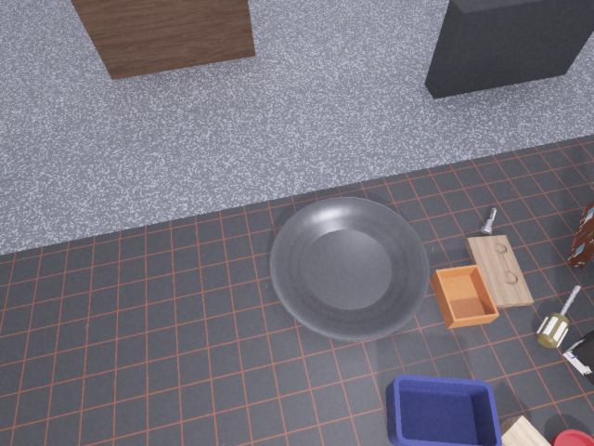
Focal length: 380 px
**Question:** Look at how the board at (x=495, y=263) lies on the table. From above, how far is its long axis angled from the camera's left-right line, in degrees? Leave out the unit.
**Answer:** 86

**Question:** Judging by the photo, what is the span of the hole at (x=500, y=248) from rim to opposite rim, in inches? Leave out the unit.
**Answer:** 0.6

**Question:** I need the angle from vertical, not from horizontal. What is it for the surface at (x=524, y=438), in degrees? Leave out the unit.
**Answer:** 90

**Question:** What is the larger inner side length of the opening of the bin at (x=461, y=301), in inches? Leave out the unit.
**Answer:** 2.4

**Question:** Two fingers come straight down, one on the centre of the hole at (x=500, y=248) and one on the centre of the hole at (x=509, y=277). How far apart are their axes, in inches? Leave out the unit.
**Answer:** 1.7

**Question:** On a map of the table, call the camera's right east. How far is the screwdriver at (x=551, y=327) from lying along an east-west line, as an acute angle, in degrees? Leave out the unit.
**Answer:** 47

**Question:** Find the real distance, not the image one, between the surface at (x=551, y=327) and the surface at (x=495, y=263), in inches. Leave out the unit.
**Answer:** 3.8

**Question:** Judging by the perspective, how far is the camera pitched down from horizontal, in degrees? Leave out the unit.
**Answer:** 58

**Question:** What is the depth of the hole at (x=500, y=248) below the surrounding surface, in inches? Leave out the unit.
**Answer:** 0.2

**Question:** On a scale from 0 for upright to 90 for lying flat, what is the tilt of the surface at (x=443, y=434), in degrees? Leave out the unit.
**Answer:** 90

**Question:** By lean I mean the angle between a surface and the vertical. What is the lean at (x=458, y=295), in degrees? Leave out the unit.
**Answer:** 90

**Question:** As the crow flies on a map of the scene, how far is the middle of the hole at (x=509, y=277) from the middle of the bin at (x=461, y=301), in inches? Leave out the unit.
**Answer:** 2.8

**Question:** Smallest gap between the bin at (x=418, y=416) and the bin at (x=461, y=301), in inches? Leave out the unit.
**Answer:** 2.7

